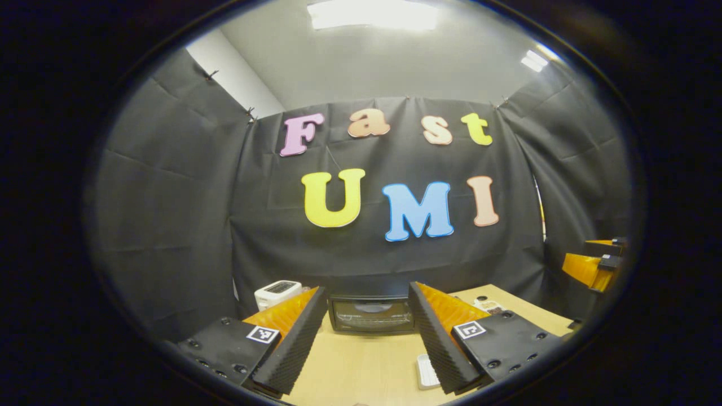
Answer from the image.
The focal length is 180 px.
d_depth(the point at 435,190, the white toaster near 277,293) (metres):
0.342
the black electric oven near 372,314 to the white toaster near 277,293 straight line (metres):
0.369
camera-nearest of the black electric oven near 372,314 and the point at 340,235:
black electric oven near 372,314
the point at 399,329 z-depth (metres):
0.480
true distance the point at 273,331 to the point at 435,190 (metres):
0.975
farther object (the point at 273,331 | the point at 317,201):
point at 317,201
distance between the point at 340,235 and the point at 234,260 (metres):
0.714
